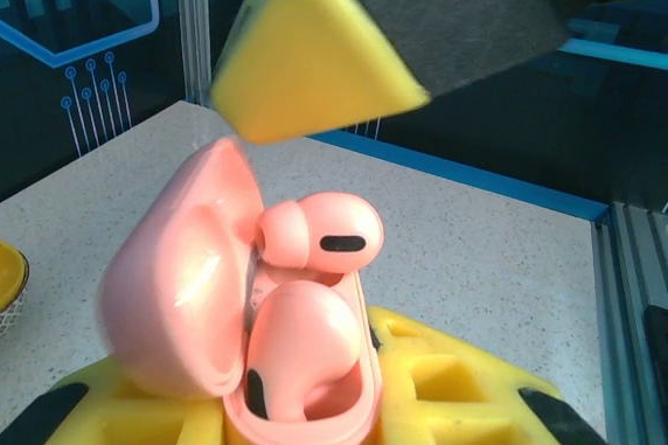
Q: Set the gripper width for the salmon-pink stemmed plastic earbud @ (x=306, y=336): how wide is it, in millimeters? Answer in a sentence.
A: Width-wise, the salmon-pink stemmed plastic earbud @ (x=306, y=336) comes in at 15 mm.
